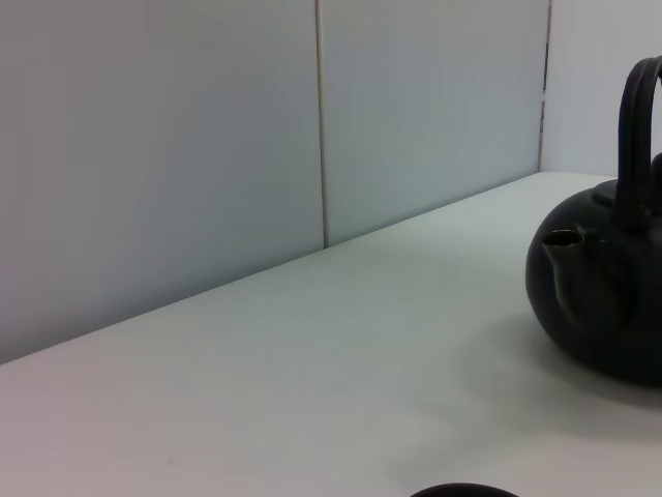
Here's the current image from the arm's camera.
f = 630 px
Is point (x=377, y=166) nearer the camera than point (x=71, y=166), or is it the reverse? point (x=71, y=166)
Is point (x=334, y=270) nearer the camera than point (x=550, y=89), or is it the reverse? point (x=334, y=270)
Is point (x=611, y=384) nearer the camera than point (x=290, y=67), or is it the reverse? point (x=611, y=384)
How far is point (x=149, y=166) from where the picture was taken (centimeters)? 42.9
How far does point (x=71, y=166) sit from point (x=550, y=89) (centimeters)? 61.5
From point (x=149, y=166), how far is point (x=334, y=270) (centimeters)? 16.3
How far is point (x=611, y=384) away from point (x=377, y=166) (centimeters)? 32.3
